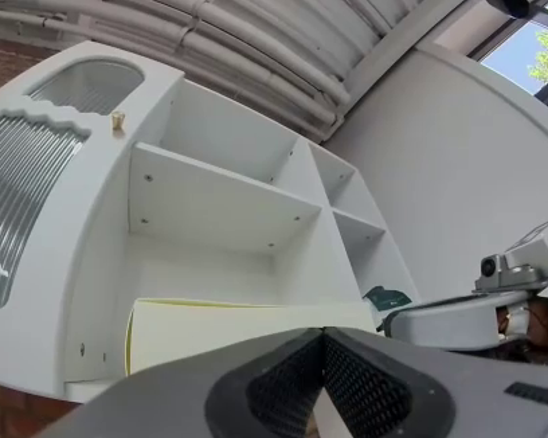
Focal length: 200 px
depth from camera for the surface at 247,93
In centimetres, please. Return JSON. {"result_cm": 115}
how far away is the surface at 274,92 from the camera in this shot
In centimetres, please. Return JSON. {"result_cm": 114}
From the camera's viewpoint, is the surface at 386,58 closer in than the surface at 375,206? Return JSON. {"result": false}
Is the surface at 310,371 less than 4 cm from the camera? Return JSON. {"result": false}
Is the separation between the surface at 353,71 and the camera under 320 cm? Return JSON. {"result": true}
Tell me if the surface at 465,191 is nearer to the camera than 40 cm. Return JSON. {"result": false}
